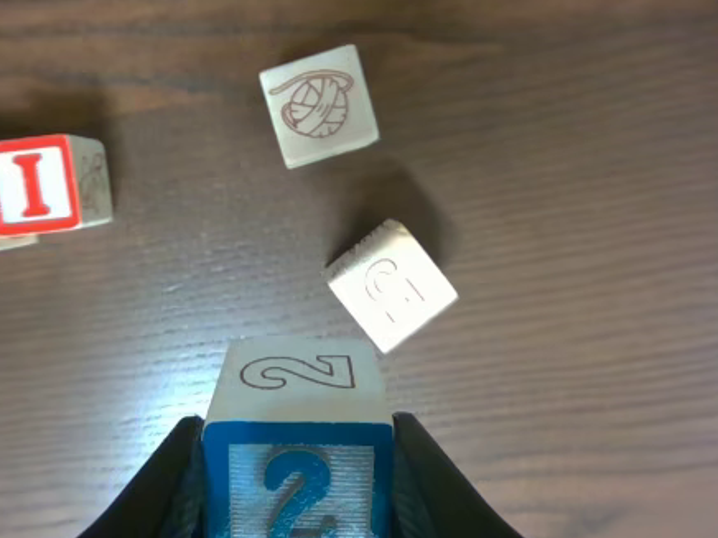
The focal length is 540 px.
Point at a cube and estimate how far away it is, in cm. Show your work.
Location: (298, 420)
Edges: (203, 448), (392, 448)
Size in the image = 392 - 203 = 189 px
True size: about 2.9 cm
Distance = focal length * true size / size in the image = 540 * 2.9 / 189 = 8.3 cm
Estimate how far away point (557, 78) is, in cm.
18.7
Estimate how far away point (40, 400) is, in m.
0.209
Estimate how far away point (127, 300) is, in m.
0.202
